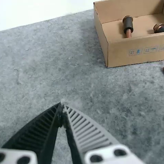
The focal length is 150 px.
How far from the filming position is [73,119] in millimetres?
107

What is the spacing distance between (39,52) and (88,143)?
274 mm

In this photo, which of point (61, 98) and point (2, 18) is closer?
point (61, 98)

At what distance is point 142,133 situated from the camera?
18.7 cm

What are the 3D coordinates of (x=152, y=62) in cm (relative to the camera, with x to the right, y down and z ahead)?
(11.5, -3.1, 26.0)

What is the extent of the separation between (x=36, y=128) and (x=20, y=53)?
0.893ft

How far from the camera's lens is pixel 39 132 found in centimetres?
9.2

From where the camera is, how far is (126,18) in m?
0.322

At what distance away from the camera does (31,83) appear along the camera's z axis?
0.868ft

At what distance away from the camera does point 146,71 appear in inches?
9.83

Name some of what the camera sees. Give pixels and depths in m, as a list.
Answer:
- box (135, 51): 0.241 m

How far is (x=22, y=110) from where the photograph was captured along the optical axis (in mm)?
229

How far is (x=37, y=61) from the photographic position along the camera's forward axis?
0.997 feet

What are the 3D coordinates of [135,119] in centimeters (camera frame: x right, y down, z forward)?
(6.7, 4.7, 20.0)

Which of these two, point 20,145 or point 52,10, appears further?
point 52,10

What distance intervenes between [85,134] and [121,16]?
32.4 cm

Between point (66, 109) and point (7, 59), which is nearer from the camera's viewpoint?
point (66, 109)

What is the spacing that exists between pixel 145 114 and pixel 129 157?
0.142 metres
